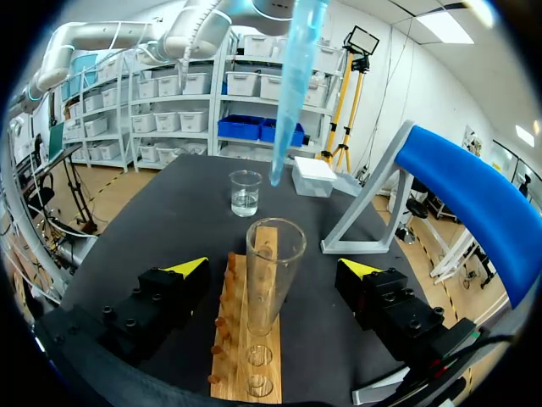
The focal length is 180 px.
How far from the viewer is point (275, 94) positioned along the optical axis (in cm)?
141.6

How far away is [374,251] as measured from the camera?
328 millimetres

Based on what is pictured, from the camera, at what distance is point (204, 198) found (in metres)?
0.415

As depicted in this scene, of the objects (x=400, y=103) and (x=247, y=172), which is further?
(x=400, y=103)

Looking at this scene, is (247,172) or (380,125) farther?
(380,125)

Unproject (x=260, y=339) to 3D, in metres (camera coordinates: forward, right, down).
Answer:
(0.158, -0.017, 0.162)

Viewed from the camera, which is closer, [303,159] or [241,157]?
[303,159]

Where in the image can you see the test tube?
[273,276]

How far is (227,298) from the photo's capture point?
7.95 inches

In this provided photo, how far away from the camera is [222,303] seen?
0.198 metres

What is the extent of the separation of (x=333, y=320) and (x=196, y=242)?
0.871 ft

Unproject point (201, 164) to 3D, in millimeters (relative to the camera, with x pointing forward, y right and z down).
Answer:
(576, -256, -118)

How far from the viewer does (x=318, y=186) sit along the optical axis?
1.567ft

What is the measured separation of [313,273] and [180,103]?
2.402 meters

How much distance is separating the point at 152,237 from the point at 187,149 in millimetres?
1865

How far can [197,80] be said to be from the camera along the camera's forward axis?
1.377 m

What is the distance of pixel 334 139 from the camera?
2.170 meters

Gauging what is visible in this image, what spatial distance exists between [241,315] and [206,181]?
1.275ft
